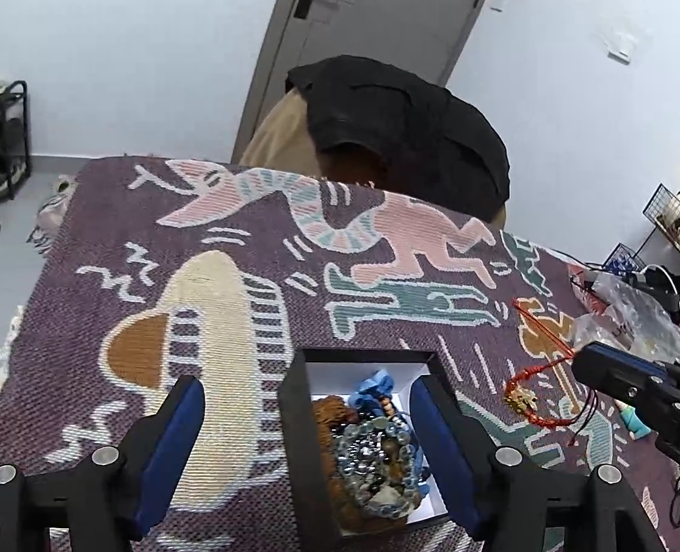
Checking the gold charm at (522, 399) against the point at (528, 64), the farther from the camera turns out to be the point at (528, 64).
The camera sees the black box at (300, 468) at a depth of 192 millimetres.
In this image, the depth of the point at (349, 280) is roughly 375 millimetres.
